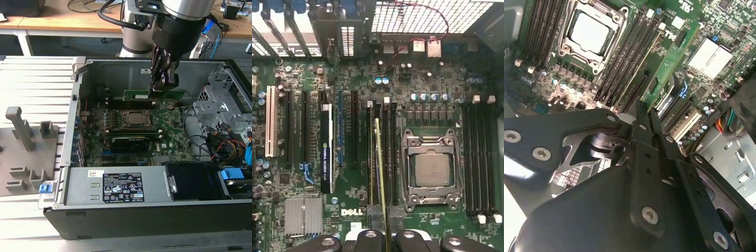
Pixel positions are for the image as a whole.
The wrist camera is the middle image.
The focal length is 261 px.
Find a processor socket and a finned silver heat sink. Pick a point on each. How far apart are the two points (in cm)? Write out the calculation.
Processor socket: at (430, 170), depth ≈ 32.3 cm
Finned silver heat sink: at (304, 214), depth ≈ 30.8 cm
Difference across the image ≈ 16.2 cm
Depth difference = 32.3 − 30.8 = 1.5 cm
Straight-line distance = √(difference across the image² + depth difference²) = √(16.2² + 1.5²) = 16.3 cm
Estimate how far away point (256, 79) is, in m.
0.33
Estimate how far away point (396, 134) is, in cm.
33.3
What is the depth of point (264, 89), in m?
0.33
